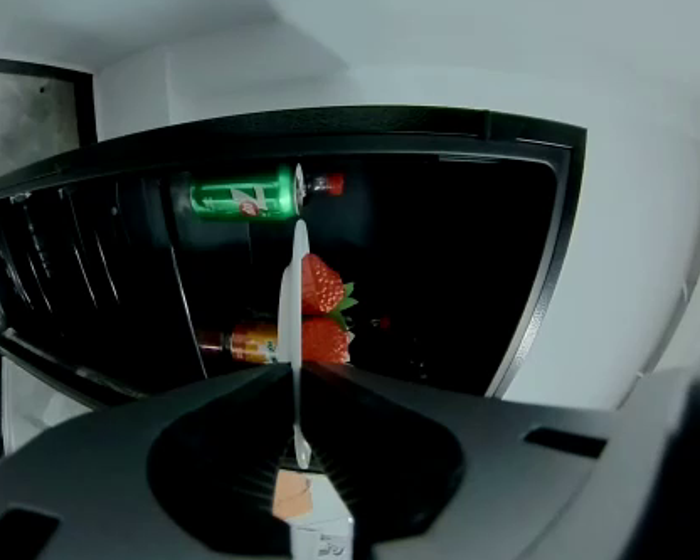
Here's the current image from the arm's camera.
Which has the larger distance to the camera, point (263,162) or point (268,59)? Point (268,59).
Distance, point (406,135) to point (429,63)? 0.487 m.
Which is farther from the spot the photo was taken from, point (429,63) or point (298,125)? Point (429,63).
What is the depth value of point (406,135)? 0.166 m.
